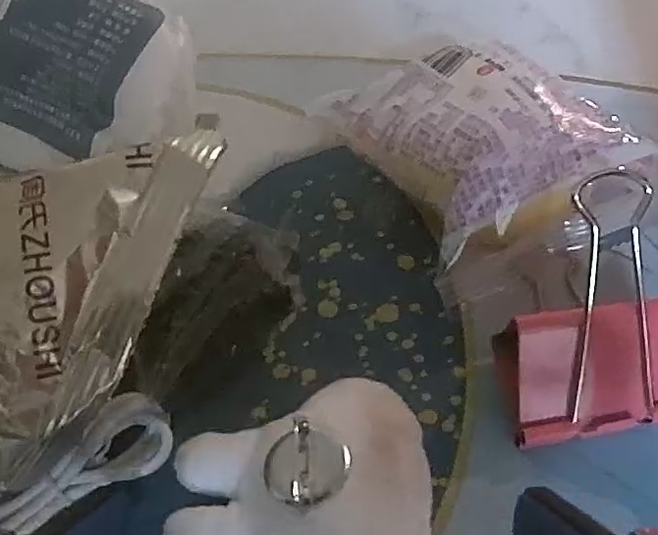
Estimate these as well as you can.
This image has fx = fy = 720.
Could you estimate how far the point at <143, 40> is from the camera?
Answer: 204 millimeters
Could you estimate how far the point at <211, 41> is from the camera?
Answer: 303 millimeters
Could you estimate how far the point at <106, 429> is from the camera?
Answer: 162 millimeters
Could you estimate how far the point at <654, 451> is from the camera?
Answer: 175 millimeters
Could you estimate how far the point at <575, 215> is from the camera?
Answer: 186 millimeters
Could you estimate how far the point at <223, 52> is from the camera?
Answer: 296 millimeters
